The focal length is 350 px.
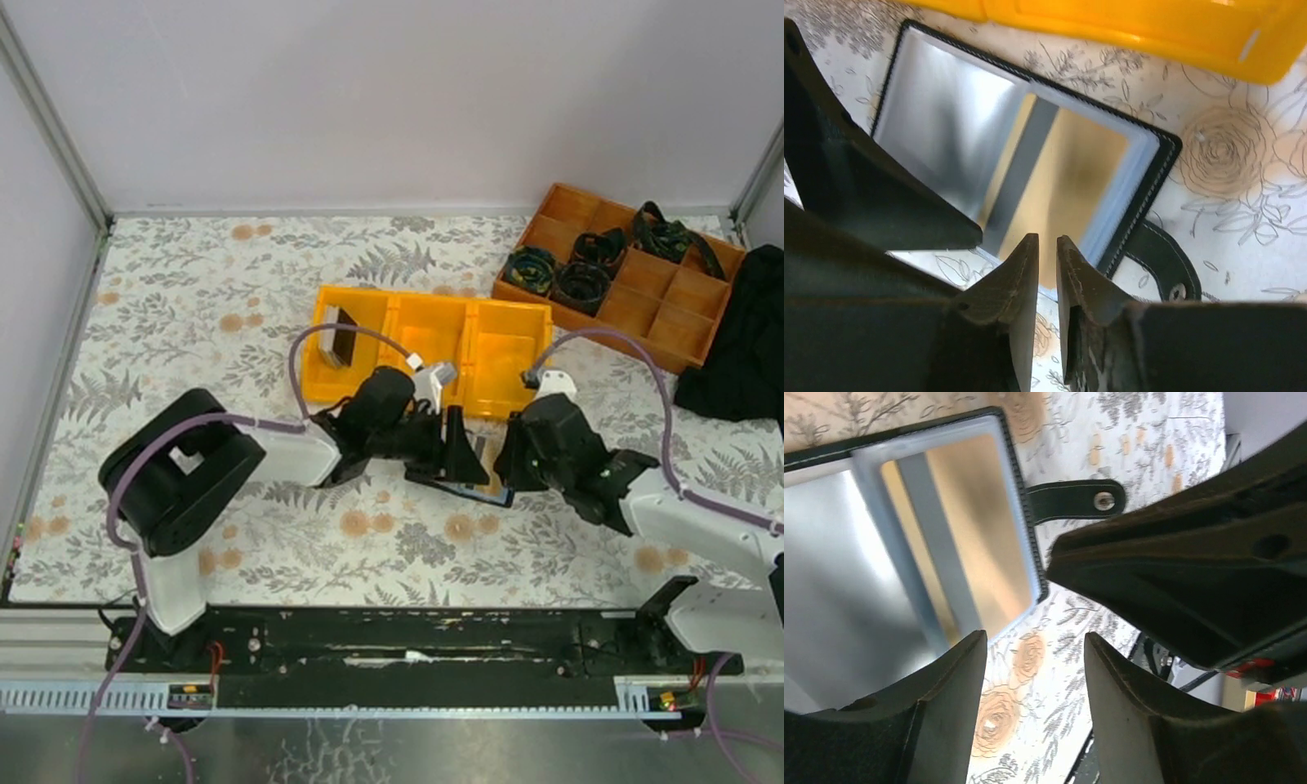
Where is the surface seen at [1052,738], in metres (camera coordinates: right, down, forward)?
(0.005, 0.105, 0.243)

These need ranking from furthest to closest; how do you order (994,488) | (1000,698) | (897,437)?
(1000,698)
(994,488)
(897,437)

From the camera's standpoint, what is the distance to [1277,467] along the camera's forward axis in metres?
0.115

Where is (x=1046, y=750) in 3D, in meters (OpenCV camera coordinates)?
(0.001, 0.111, 0.239)

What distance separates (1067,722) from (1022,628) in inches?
3.80

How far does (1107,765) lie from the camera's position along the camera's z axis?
98 mm

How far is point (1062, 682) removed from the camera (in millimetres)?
244

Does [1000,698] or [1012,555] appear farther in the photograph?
[1000,698]

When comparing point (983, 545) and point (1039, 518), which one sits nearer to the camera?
point (983, 545)

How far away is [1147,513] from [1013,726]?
145 mm

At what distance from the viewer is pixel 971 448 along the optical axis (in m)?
0.144

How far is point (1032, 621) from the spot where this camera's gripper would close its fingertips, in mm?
60

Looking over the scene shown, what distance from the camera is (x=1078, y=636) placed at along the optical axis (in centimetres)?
25.2

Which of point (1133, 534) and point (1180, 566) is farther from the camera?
point (1133, 534)

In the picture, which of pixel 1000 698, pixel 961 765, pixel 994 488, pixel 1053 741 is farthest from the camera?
pixel 1053 741

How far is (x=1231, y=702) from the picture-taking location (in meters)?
0.674

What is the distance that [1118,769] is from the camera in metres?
0.085

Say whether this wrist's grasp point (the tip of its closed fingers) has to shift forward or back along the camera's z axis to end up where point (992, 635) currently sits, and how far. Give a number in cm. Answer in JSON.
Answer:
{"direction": "forward", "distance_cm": 2.0}

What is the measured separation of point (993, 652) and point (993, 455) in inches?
3.87

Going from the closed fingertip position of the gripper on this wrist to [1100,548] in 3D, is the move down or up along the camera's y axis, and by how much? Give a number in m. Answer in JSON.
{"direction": "up", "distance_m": 0.035}

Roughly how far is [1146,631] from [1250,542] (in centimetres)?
5.7

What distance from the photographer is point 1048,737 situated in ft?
0.785

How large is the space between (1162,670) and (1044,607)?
213mm

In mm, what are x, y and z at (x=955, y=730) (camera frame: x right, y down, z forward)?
(-24, 38, 93)

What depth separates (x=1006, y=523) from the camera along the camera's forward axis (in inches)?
6.57

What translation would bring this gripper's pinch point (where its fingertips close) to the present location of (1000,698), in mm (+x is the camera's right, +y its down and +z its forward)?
(-21, 42, 47)

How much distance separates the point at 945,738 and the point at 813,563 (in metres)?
0.076
